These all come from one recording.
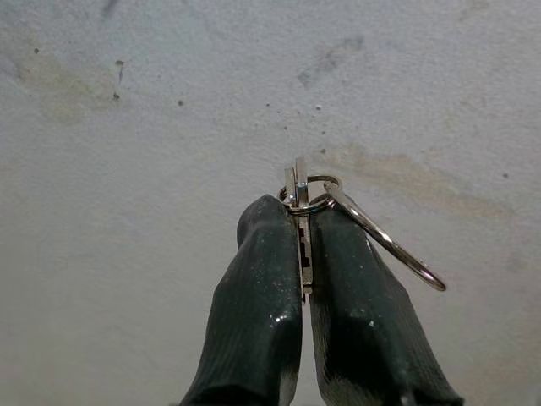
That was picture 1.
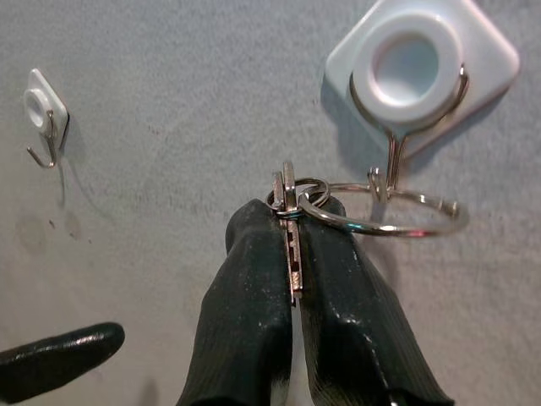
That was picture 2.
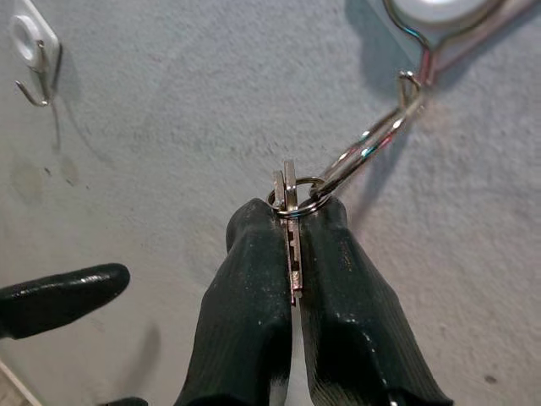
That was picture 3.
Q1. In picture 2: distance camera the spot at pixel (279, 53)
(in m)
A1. 0.124 metres

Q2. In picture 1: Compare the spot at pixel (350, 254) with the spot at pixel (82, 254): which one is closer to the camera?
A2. the spot at pixel (350, 254)

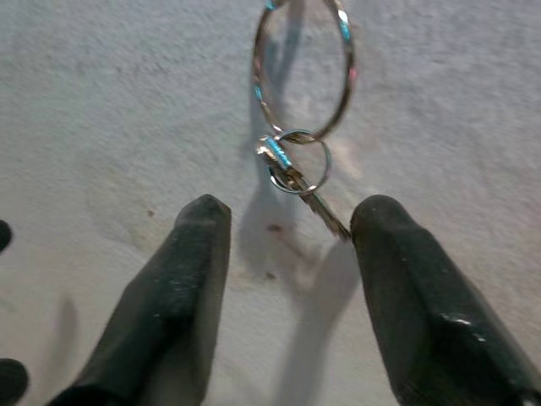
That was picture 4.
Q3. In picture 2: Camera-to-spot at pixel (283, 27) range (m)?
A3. 0.120 metres

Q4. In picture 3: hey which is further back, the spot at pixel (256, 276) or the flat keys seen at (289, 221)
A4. the flat keys seen at (289, 221)

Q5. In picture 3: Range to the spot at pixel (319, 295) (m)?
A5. 0.065 metres

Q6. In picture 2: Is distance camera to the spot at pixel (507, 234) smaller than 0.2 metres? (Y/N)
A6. Y

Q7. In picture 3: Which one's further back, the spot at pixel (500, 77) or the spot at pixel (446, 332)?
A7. the spot at pixel (446, 332)

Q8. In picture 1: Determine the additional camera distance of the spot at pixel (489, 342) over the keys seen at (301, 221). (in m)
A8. 0.267 metres

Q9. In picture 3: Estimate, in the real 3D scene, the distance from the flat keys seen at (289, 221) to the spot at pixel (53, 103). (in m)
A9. 0.212 metres

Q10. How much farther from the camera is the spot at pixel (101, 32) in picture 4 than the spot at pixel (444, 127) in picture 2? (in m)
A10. 0.027 metres

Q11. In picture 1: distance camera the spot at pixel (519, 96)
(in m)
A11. 0.246 metres

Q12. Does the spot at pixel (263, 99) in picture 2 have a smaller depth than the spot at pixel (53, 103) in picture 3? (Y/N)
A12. Y

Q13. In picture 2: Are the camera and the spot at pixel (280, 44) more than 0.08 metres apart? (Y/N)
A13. Y

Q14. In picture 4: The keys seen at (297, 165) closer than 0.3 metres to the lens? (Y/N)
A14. Y

